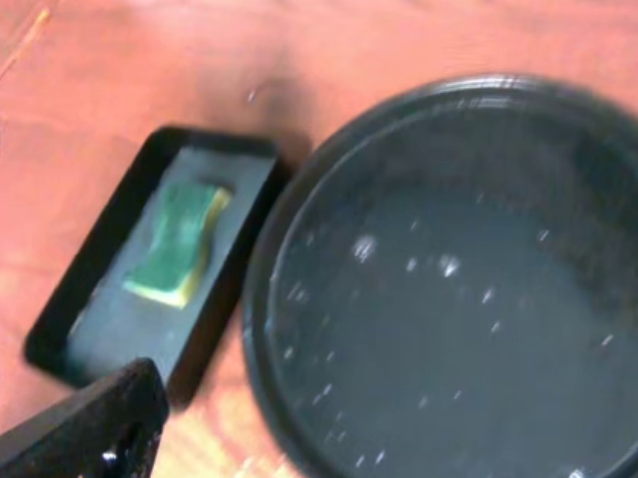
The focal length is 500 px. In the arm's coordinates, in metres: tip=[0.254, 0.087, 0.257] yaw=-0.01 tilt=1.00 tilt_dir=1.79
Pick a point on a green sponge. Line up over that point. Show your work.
Green sponge: at (178, 242)
Spot straight below the gripper: (529, 468)
Gap right in the picture: about -0.299 m
Gap up in the picture: about 0.192 m
Picture right, in the arm's axes = (cos(yaw), sin(yaw)) = (cos(-0.01), sin(-0.01)) = (1.000, -0.010)
Picture up, in the arm's axes = (-sin(yaw), cos(yaw)) = (0.010, 1.000)
Move = gap right * picture right + gap up * picture up = -0.299 * (1.000, -0.010) + 0.192 * (0.010, 1.000) = (-0.297, 0.195) m
Goal = tip + move = (0.254, 0.087) + (-0.297, 0.195) = (-0.043, 0.282) m
Length of the move = sqrt((-0.297)^2 + 0.195^2) = 0.355 m
Lined up before moving (within 0.02 m)? 0.355 >= 0.02, so no
